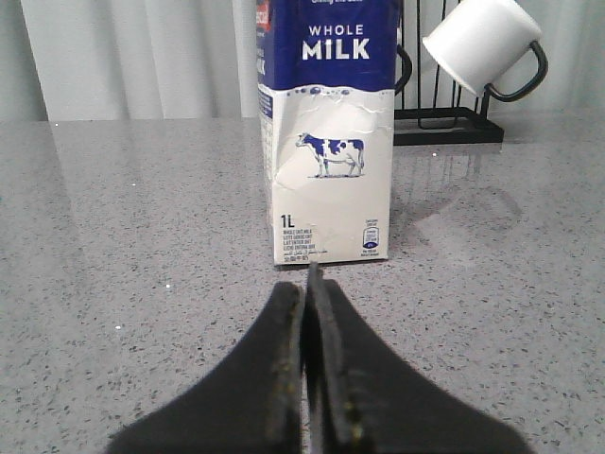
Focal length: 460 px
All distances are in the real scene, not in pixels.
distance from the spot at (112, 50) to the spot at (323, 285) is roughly 26.4 inches
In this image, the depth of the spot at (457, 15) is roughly 19.0 inches.
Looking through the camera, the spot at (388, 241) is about 12.9 inches away.
